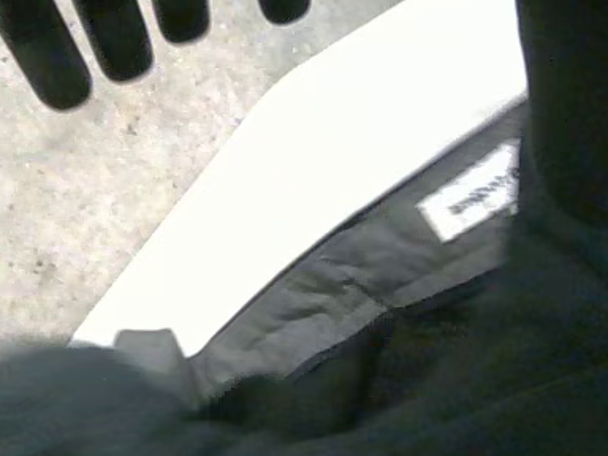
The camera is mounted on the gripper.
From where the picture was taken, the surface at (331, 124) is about 56.1 cm away.
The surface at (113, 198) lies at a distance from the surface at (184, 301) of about 27.8 cm.
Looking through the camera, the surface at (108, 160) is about 72.3 cm away.
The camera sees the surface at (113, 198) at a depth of 71.7 cm.
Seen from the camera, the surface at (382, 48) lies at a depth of 64.9 cm.
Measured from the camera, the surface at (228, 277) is 46.1 cm away.
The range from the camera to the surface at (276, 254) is 43.3 cm.
